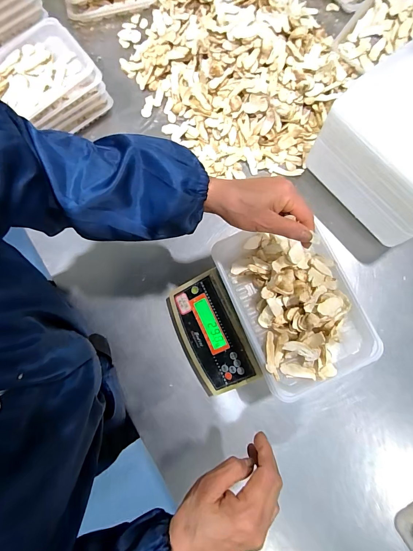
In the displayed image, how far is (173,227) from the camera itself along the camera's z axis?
0.319m

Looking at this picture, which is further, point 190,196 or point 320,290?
point 320,290

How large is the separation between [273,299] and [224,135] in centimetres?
36.9

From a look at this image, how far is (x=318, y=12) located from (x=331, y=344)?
73.6 cm

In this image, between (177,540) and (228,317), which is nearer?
(177,540)

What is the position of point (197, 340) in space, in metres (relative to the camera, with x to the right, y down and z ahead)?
(-0.014, 0.109, 0.489)

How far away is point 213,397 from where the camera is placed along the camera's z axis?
50.9 cm

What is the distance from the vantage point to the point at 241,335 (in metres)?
0.460

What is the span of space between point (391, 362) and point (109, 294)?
1.704ft

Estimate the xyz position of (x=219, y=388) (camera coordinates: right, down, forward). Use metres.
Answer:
(0.020, 0.182, 0.471)

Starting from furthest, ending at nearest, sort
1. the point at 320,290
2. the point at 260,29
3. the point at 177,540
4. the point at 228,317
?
the point at 260,29
the point at 228,317
the point at 320,290
the point at 177,540

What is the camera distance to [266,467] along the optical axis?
282mm

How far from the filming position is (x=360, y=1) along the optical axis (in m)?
0.625

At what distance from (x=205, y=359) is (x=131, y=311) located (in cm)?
16.7

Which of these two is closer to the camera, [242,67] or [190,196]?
[190,196]

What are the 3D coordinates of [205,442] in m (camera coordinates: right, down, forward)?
(-0.001, 0.283, 0.492)

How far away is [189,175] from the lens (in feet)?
0.968

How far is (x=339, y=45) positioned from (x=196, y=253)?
0.528 metres

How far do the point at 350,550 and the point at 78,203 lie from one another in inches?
25.02

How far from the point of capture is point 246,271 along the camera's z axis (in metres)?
0.417

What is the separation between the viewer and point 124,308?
21.39 inches

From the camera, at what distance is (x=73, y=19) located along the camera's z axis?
2.150 ft

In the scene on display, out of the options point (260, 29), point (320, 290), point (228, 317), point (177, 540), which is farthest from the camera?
point (260, 29)
